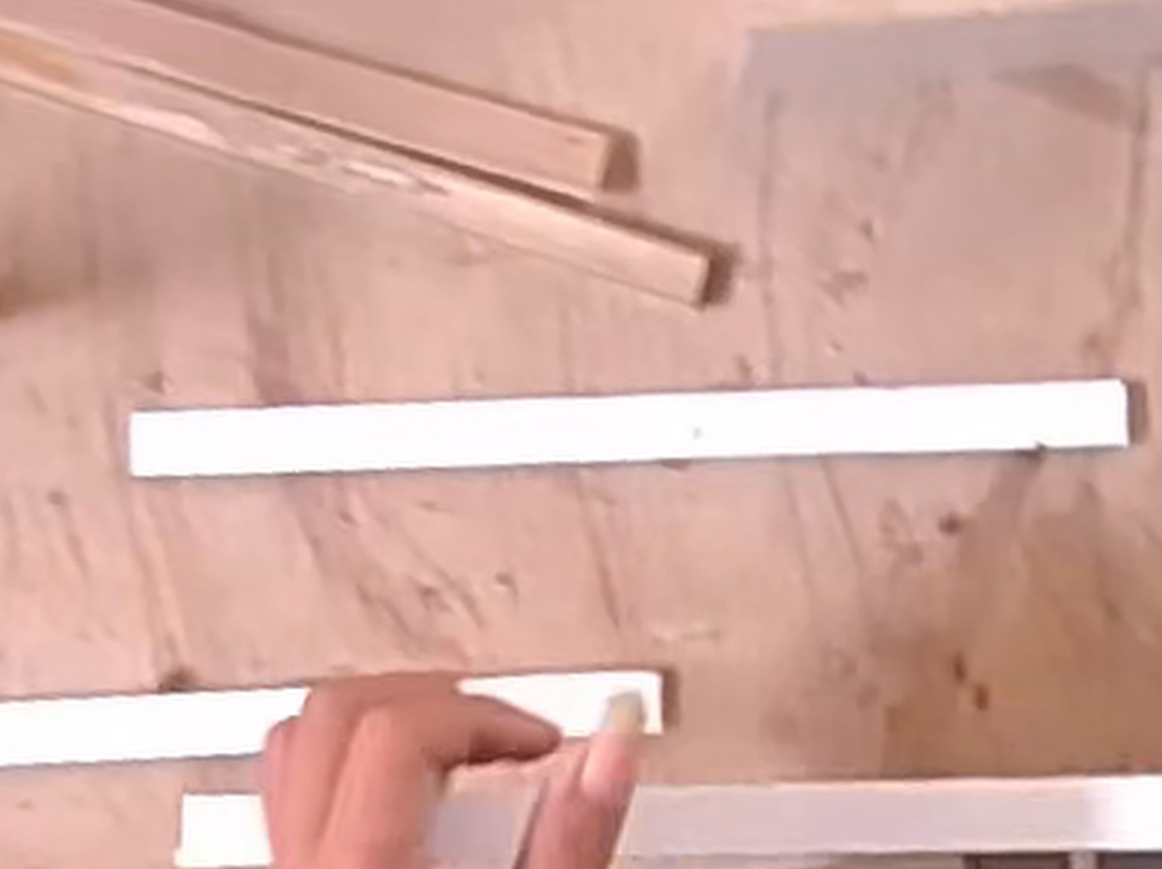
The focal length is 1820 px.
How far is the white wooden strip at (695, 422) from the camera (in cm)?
58.0
